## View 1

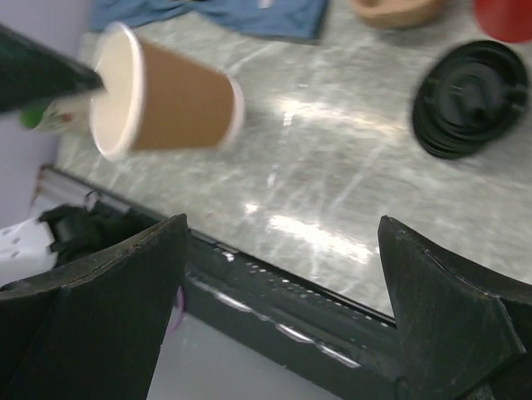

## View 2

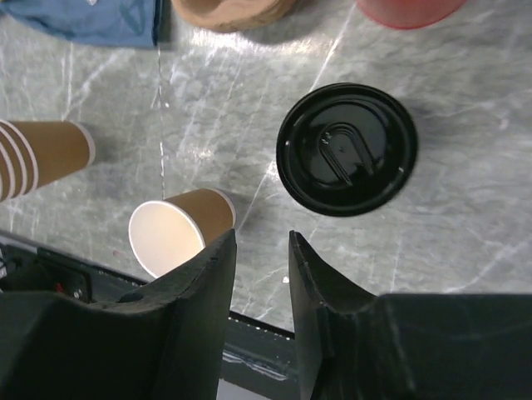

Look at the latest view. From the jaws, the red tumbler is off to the right as seen in the photo.
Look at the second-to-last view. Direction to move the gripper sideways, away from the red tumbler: left.
